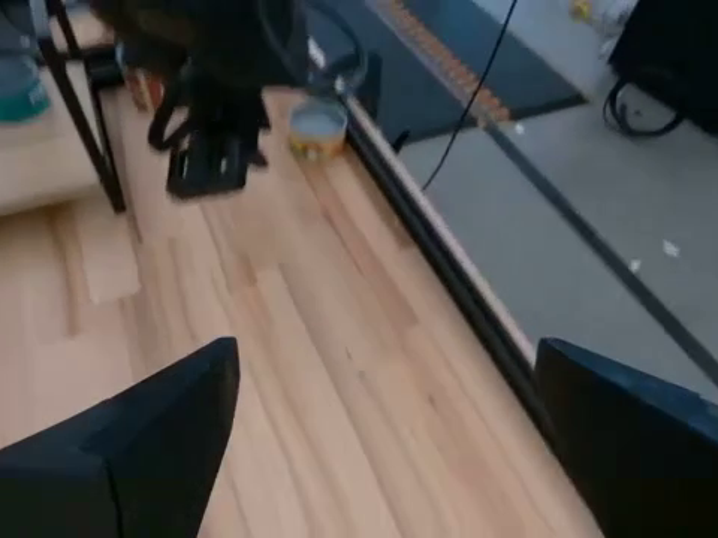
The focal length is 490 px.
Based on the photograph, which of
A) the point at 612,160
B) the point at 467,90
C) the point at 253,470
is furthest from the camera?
the point at 467,90

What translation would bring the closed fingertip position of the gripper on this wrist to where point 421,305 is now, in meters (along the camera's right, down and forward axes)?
(0.048, 0.014, 0.334)

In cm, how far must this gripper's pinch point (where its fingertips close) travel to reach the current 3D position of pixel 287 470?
27.8

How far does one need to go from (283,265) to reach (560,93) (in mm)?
2113

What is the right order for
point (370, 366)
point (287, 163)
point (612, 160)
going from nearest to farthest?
point (370, 366) → point (287, 163) → point (612, 160)

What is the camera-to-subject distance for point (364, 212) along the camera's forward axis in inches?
19.81

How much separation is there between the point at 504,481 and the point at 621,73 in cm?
238.5

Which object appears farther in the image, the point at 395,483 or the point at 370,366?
the point at 370,366

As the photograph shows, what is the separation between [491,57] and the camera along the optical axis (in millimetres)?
2203

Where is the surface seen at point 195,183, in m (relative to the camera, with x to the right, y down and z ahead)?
(-0.111, -0.058, 0.328)

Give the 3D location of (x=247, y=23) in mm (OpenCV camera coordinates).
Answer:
(-55, -121, 238)

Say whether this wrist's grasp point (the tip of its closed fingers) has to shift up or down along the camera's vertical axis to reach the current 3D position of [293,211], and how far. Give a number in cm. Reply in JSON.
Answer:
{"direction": "up", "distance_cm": 7.8}

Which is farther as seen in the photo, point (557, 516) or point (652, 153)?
point (652, 153)

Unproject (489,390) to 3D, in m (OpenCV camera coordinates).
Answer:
(0.107, 0.100, 0.400)

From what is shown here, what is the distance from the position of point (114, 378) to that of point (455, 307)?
292 mm

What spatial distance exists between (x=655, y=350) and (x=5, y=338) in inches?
61.44

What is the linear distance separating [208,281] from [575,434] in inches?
15.17

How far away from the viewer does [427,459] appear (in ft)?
1.19

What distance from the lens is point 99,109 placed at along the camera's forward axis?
21.65 inches

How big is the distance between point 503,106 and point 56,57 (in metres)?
1.99

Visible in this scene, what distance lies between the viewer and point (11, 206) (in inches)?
16.50

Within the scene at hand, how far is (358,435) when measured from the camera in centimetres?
36.9

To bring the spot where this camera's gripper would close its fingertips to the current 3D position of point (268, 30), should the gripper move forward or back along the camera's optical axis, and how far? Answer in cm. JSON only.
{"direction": "forward", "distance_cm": 14.2}

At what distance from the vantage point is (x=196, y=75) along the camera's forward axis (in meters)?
0.31

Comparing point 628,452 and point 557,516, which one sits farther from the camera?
point 557,516

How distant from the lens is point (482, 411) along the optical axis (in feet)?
1.28

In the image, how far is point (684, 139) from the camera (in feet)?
6.70
